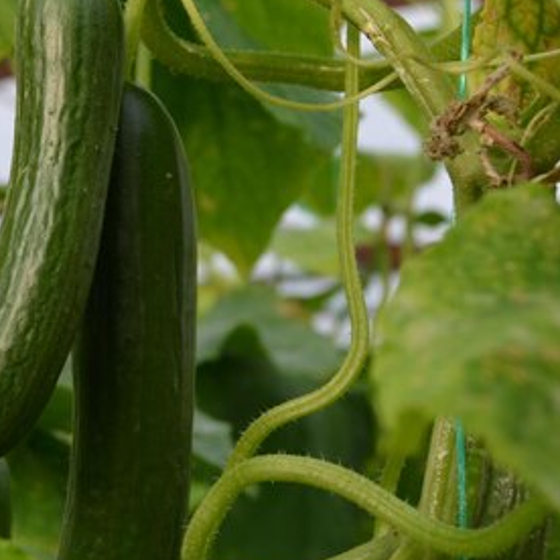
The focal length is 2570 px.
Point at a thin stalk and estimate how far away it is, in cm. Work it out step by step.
Position in the image: (354, 494)
Endpoints: (195, 510), (540, 518)
Size in pixels = √((540 − 195)² + (518 − 510)²) = 345 px
Physical size ≈ 8.5 cm
Depth = focal length × physical size / size in pixels = 2570 × 8.5 / 345 = 63.3 cm
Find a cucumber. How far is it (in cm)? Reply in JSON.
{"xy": [134, 386], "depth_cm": 66.6}
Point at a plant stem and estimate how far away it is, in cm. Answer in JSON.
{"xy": [341, 250], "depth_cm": 69.5}
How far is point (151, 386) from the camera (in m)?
0.667
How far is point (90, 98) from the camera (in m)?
0.659
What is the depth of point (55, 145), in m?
0.654
